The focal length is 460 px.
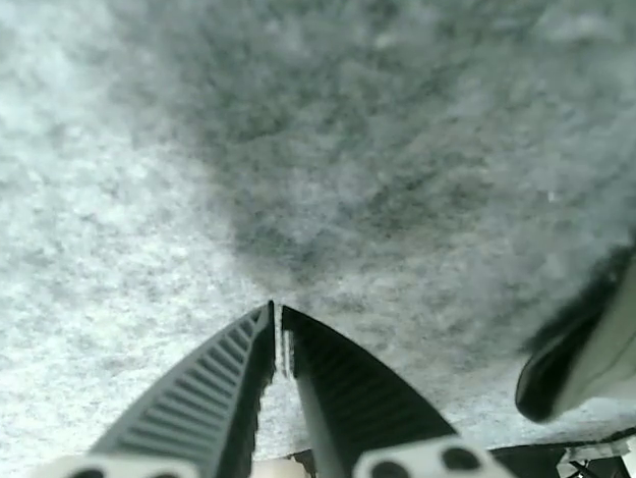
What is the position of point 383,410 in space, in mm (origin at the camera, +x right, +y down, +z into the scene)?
(13, 34, 93)

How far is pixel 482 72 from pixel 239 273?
0.259 ft

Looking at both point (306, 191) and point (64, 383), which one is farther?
point (64, 383)

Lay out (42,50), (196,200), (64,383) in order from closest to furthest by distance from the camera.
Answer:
(42,50) → (196,200) → (64,383)

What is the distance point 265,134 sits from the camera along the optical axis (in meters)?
0.094

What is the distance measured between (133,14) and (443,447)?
8.8 cm

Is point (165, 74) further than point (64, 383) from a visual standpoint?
No

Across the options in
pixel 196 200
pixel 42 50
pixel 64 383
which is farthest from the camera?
pixel 64 383

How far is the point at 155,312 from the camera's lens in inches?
5.57

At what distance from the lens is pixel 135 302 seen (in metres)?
0.137

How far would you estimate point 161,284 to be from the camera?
130mm

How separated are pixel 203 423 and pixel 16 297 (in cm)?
7.8

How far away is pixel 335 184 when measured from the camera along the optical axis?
10.6 centimetres

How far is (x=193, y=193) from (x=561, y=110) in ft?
0.261

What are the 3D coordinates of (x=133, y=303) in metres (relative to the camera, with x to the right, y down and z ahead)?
(-0.055, 0.019, 0.137)

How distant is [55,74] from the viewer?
8.0 centimetres

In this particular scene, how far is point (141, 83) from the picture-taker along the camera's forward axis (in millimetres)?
83

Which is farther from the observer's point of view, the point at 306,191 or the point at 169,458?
the point at 306,191

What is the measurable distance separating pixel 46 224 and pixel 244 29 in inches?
2.65

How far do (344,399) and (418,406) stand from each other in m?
0.015

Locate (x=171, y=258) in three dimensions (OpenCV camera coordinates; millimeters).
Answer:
(-39, 5, 121)

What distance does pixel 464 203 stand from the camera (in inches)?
4.50

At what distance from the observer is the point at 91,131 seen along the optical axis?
90mm
